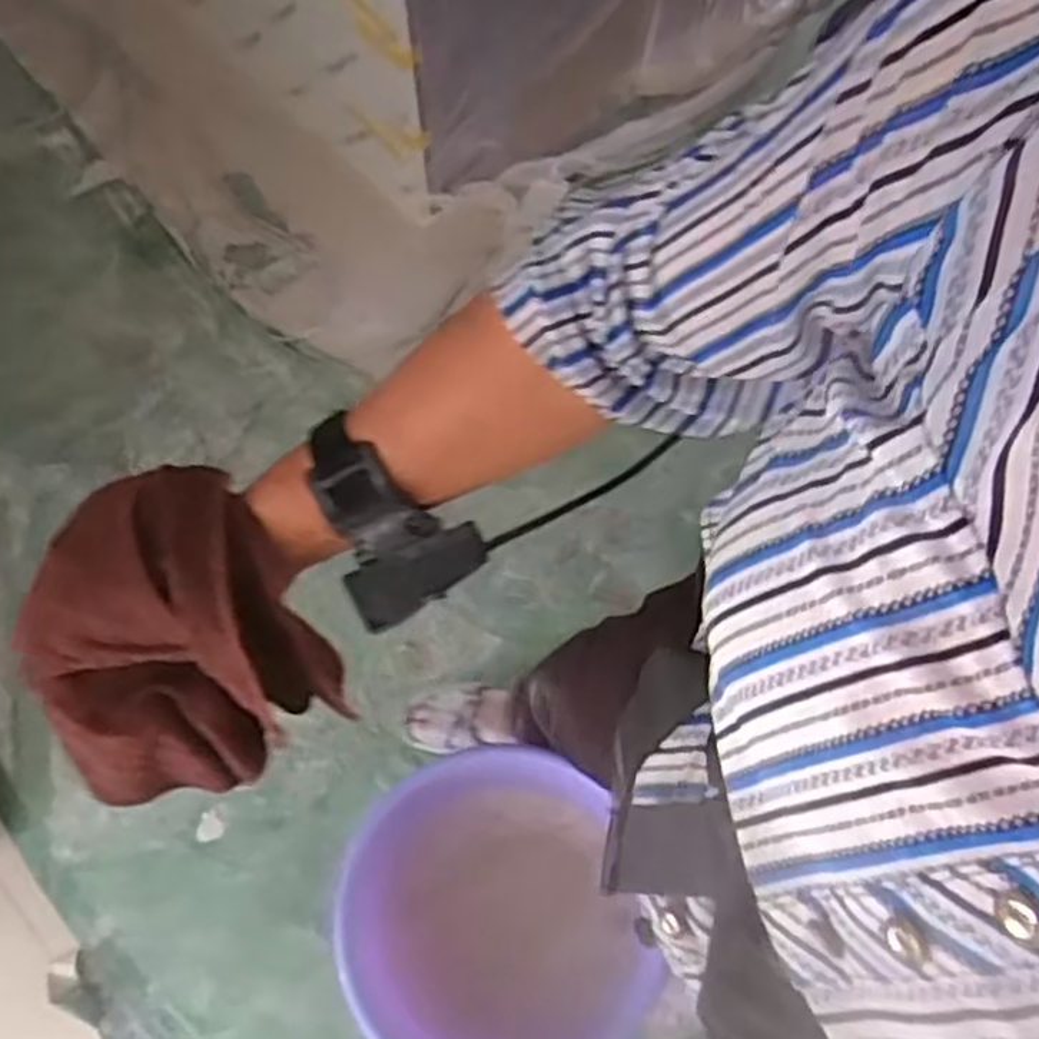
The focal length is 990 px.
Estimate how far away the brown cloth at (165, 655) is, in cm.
50.5
